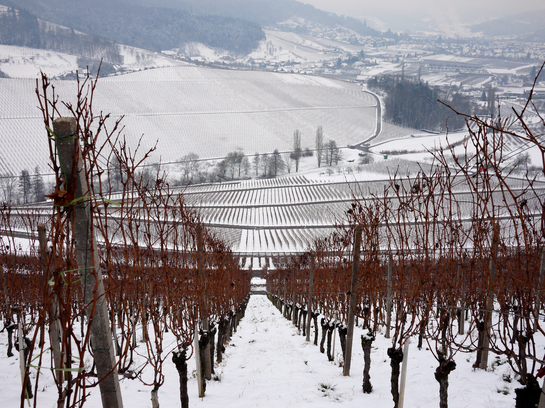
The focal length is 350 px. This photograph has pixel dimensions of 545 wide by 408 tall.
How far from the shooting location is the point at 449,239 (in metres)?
4.60

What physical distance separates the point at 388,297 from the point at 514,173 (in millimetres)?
60704

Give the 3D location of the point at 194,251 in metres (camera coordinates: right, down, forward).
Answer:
(-1.41, 0.86, 6.42)

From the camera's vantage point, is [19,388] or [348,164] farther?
[348,164]

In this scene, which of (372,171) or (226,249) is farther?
(372,171)

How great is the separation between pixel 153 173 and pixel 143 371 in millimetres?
69649

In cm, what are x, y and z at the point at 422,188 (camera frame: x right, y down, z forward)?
(200, -21, 471)

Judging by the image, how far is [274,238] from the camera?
42250 mm

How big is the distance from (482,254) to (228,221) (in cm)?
4376

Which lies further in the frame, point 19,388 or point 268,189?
point 268,189

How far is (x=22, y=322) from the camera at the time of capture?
27.0 feet

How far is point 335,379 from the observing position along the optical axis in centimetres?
658

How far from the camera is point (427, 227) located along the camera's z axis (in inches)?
161

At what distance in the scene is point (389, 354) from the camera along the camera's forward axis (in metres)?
5.04

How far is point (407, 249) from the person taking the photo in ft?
16.5

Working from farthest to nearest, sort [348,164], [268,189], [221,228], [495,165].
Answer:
1. [348,164]
2. [268,189]
3. [221,228]
4. [495,165]

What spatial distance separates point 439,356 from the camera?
4.42 meters

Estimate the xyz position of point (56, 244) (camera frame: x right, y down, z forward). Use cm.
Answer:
(-142, 27, 232)

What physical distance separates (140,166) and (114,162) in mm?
13144

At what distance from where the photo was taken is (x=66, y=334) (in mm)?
2088

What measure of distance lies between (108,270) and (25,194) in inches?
2387

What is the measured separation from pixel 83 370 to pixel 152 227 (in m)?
42.7

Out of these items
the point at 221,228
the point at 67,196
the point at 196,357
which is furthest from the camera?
the point at 221,228
